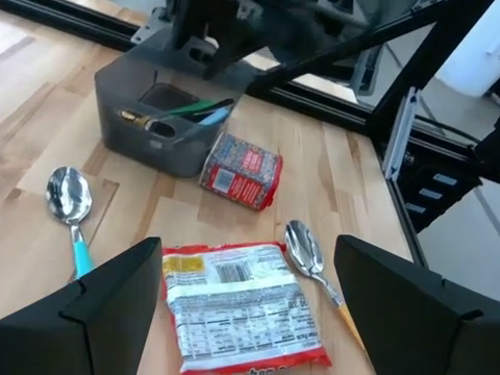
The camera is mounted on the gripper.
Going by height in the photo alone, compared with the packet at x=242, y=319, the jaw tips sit higher.
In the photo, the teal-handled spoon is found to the left of the gripper.
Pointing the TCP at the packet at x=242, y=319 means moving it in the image down.
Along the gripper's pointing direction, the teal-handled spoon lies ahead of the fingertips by 193 mm.
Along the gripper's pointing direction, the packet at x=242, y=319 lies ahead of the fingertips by 117 mm.
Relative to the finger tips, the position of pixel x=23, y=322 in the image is lower.
